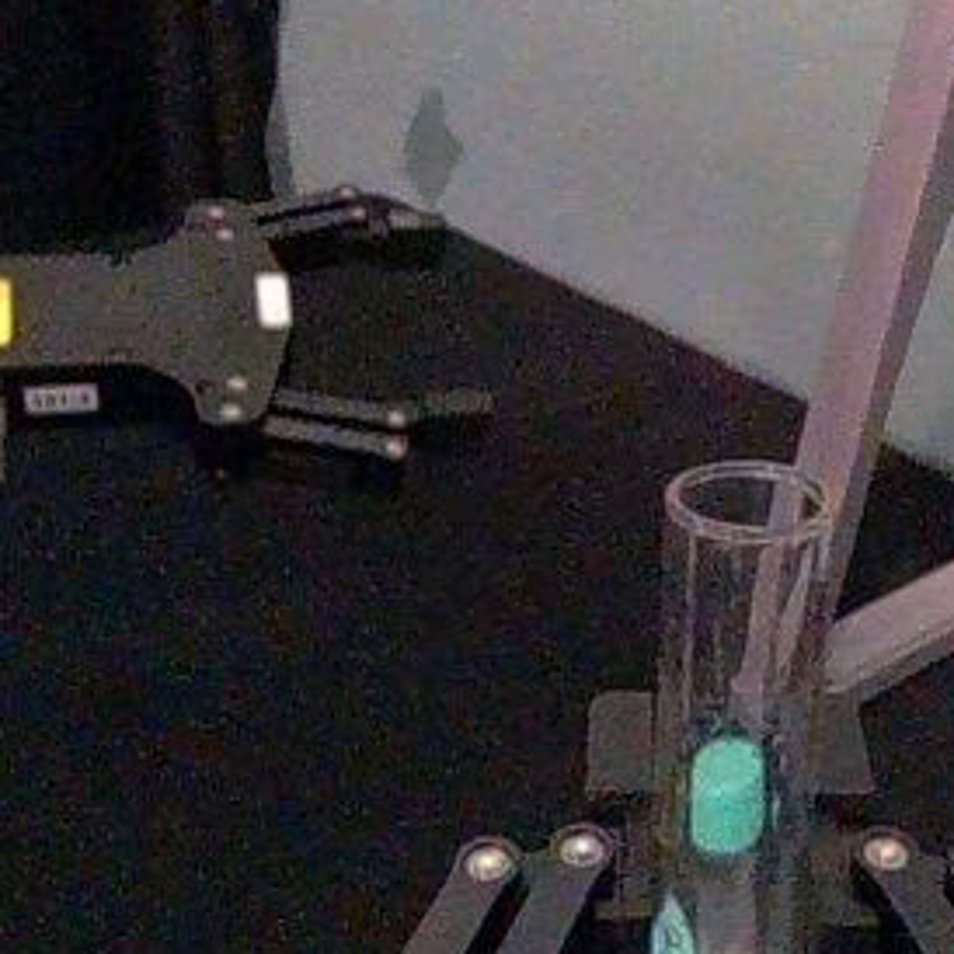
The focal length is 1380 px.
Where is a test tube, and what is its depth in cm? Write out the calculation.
Position in the image: (712, 900)
Opposite edges: (657, 732), (810, 740)
Size in the image = sqrt((810 - 657)^2 + (740 - 732)^2) = 153 px
Physical size ≈ 1.6 cm
Depth = focal length * physical size / size in the image = 1380 * 1.6 / 153 = 14.4 cm
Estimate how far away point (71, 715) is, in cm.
41.6
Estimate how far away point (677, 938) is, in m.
0.14
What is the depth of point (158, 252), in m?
0.39
